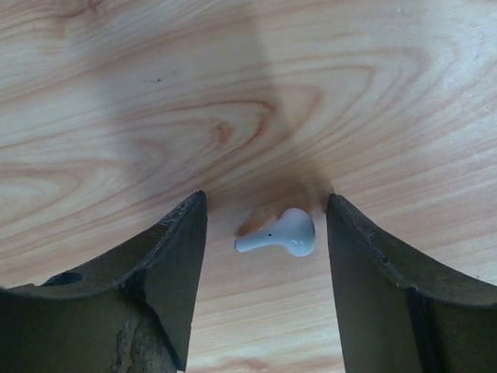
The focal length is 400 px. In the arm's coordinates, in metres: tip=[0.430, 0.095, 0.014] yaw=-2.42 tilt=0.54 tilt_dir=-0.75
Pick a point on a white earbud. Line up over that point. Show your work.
White earbud: at (291, 231)
Where the gripper would land: (267, 198)
Error right in the image ≈ 0.009 m
Error up in the image ≈ -0.008 m
Image right, in the arm's axes = (cos(yaw), sin(yaw)) = (cos(-2.42), sin(-2.42)) = (-0.751, -0.661)
Image up, in the arm's axes = (-sin(yaw), cos(yaw)) = (0.661, -0.751)
Move = error right × image right + error up × image up = 0.009 × (-0.751, -0.661) + (-0.008) × (0.661, -0.751) = (-0.012, 0.000) m
Target = tip + move = (0.430, 0.095) + (-0.012, 0.000) = (0.418, 0.095) m
Distance to move = √((-0.012)² + 0.000²) = 0.012 m
Lined up to begin with (within 0.02 m)? 0.012 < 0.02, so yes
